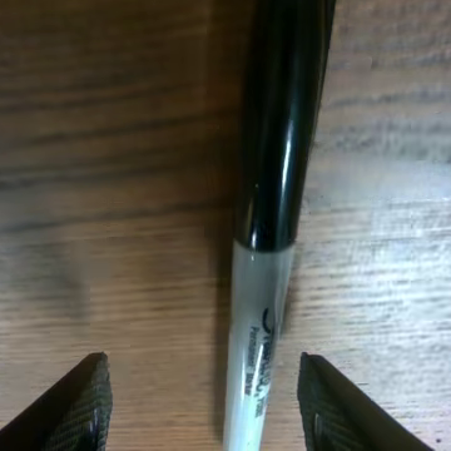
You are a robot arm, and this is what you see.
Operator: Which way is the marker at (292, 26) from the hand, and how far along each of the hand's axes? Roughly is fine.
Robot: right: 1 cm, up: 7 cm, back: 0 cm
